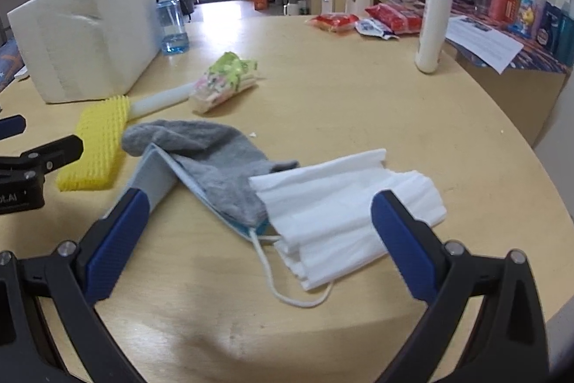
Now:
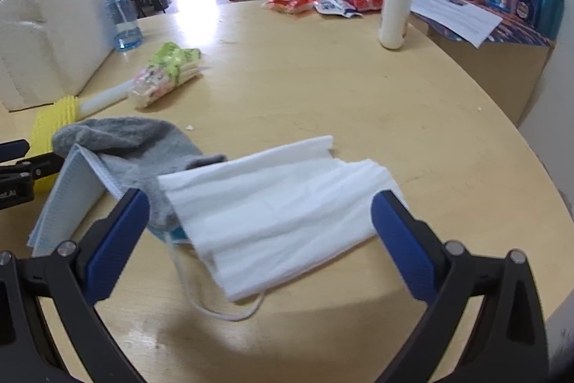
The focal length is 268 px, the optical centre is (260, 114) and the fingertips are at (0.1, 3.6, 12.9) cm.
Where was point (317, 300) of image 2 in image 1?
[377, 288]
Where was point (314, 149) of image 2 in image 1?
[371, 160]
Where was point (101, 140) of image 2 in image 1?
[175, 141]
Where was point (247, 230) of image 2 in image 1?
[328, 225]
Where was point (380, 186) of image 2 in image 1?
[425, 192]
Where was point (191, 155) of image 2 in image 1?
[263, 159]
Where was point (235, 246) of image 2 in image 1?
[317, 239]
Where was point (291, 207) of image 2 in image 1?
[361, 207]
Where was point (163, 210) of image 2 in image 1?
[249, 208]
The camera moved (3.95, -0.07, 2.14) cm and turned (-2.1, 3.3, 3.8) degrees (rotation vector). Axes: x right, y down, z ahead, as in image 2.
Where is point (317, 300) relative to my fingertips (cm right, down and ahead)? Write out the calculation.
Match in image 1: (377, 288)
Lens distortion: too large to triangulate
Depth by eye ≈ 11.1 cm
Right of the camera ≈ 3.0 cm
Down from the camera ≈ 9.6 cm
From the fingertips = (right, down, depth) - fingertips = (3.0, 9.6, 11.1) - (0.1, 3.6, 12.9) = (2.9, 6.0, -1.8) cm
Between the fingers? no
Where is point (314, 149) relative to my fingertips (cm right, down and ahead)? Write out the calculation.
Match in image 1: (371, 160)
Lens distortion: too large to triangulate
Depth by eye ≈ 16.9 cm
Right of the camera = (x - centre x) * depth / focal length = (314 - 260) * 16.9 / 268 = 3.4 cm
Down from the camera = (y - centre y) * depth / focal length = (149 - 114) * 16.9 / 268 = 2.2 cm
From the fingertips = (right, down, depth) - fingertips = (3.4, 2.2, 16.9) - (0.1, 3.6, 12.9) = (3.3, -1.4, 4.0) cm
Between the fingers? no
